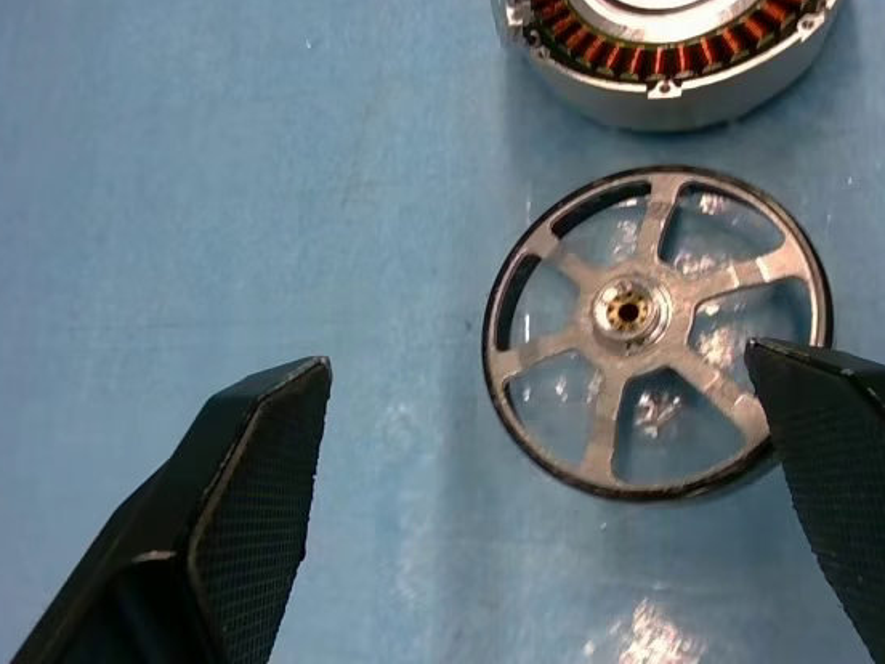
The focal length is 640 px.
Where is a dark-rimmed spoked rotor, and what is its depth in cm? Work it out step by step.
Position in the image: (629, 326)
Endpoints: (562, 479), (738, 181)
Apparent size = √((738 - 562)² + (479 - 181)²) = 346 px
Physical size ≈ 8.4 cm
Distance = focal length · physical size / apparent size = 640 · 8.4 / 346 = 15.5 cm
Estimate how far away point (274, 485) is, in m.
0.08
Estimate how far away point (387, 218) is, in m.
0.20
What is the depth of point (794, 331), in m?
0.14
